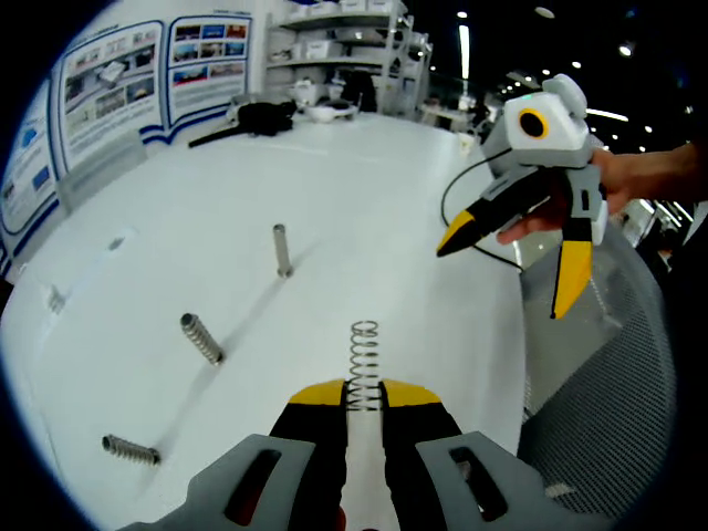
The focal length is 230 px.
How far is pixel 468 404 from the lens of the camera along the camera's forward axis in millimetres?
158

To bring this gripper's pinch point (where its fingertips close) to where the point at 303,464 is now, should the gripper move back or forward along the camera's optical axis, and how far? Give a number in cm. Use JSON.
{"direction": "back", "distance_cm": 7.0}

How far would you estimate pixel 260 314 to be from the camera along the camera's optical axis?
20.1 centimetres

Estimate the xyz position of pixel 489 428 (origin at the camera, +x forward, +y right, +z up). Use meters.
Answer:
(0.140, 0.110, -0.132)

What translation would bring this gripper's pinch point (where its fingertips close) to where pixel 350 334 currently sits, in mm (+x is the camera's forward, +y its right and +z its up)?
(84, -10, 3)

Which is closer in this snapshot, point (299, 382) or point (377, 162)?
point (299, 382)

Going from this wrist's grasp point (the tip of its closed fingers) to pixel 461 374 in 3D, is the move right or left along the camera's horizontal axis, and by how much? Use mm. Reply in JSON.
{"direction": "right", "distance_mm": 88}

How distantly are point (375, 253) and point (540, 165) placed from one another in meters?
0.207

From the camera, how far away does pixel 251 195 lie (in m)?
0.355

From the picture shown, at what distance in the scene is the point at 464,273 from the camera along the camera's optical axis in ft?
0.892

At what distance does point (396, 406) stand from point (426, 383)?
0.354 ft

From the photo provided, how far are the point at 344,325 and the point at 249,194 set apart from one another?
0.968 feet

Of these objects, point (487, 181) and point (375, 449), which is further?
point (487, 181)

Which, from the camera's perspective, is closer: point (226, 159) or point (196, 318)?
point (196, 318)

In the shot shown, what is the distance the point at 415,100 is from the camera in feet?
8.098

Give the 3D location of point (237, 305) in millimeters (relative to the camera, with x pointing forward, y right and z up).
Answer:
(203, -116, -34)

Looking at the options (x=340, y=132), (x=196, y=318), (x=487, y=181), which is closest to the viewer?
(x=196, y=318)

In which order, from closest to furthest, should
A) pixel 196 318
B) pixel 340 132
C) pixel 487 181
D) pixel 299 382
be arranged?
pixel 196 318 → pixel 299 382 → pixel 487 181 → pixel 340 132

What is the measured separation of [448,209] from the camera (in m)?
0.392

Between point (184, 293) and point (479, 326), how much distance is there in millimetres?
316

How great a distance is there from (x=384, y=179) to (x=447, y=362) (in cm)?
37.4

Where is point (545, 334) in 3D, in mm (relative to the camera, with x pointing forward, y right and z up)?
(205, 223, -76)

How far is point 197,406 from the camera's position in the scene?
0.129 meters

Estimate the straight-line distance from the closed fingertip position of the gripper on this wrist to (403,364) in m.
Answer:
0.078

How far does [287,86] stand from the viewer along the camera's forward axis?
7.259ft

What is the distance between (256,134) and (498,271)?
840mm

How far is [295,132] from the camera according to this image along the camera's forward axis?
726mm
